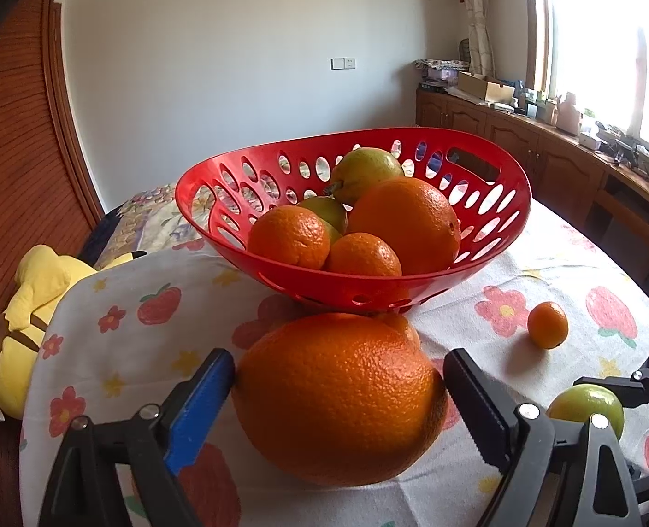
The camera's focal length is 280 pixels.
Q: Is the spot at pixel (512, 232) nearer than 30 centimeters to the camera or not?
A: Yes.
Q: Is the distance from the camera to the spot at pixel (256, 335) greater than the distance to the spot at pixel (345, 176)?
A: No.
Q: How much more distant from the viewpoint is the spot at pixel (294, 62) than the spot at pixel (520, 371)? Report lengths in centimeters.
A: About 136.3 centimeters.
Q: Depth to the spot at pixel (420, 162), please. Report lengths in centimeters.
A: About 26.2 centimeters.
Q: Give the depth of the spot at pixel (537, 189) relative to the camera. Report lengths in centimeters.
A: About 109.3 centimeters.
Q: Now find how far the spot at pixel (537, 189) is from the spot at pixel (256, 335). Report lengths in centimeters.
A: About 149.5 centimeters.
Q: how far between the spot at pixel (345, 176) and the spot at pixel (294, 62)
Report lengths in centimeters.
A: About 180.4 centimeters.
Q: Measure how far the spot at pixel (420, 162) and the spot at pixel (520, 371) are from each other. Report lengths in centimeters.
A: About 21.2 centimeters.
